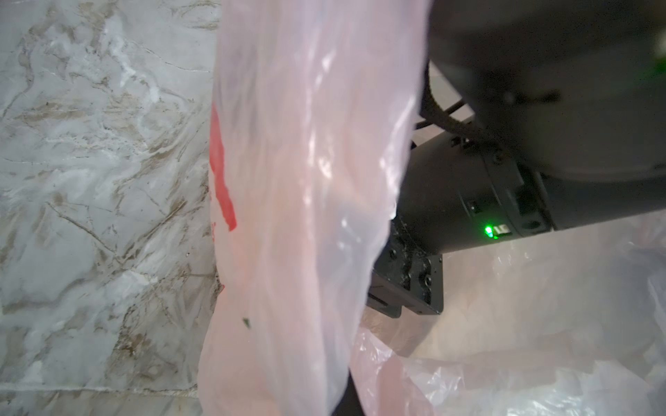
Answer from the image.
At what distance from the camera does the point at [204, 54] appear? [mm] 295
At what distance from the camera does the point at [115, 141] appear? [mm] 258
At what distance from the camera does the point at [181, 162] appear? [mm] 258
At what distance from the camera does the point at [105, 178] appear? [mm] 248
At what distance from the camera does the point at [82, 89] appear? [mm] 272
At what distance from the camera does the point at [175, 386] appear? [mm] 206
